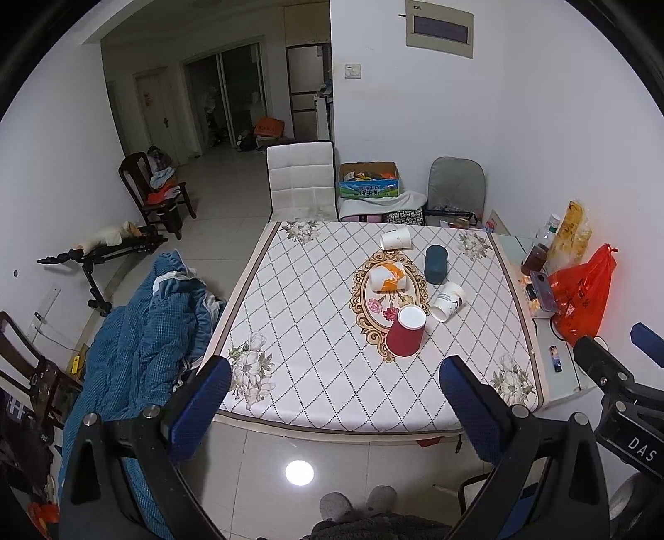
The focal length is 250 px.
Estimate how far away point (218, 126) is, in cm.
418.5
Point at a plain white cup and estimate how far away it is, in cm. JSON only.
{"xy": [394, 240], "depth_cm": 79.0}
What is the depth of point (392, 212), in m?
1.405
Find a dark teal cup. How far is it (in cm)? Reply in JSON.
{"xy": [435, 264], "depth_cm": 69.6}
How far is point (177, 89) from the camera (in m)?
2.951
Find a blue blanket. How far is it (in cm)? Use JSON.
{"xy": [137, 345], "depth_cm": 91.7}
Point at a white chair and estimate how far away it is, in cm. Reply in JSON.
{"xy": [300, 180], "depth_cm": 146.1}
